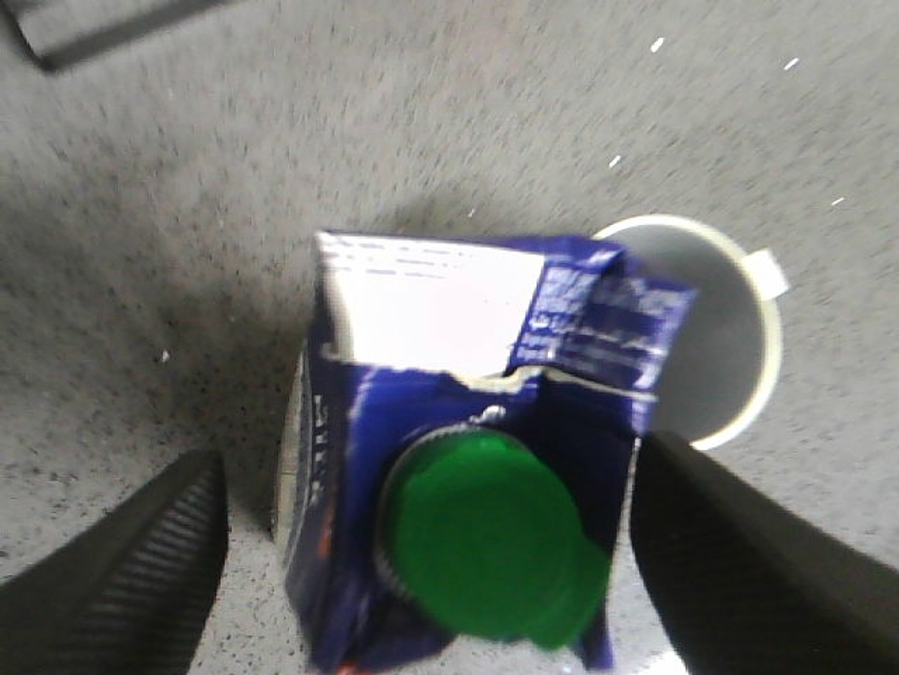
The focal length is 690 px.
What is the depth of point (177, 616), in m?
0.09
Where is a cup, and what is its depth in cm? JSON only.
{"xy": [722, 366], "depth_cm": 26.0}
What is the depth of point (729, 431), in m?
0.24
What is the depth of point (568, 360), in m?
0.13
